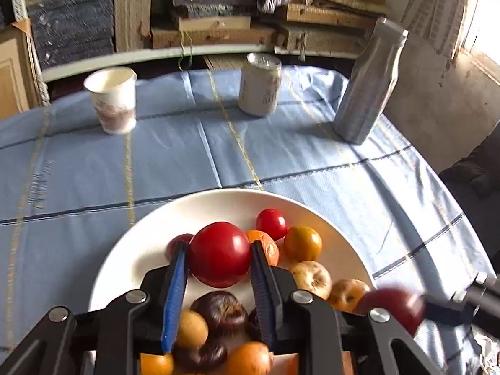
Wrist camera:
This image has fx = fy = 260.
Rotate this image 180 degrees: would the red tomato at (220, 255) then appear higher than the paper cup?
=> Yes
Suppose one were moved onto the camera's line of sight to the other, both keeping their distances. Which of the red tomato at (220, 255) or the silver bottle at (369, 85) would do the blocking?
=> The red tomato
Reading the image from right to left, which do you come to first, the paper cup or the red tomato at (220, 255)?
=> The red tomato
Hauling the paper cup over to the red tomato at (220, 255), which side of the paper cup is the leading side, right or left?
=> Right
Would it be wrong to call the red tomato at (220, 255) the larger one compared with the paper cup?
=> Yes
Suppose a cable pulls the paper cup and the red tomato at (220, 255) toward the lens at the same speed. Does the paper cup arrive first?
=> No
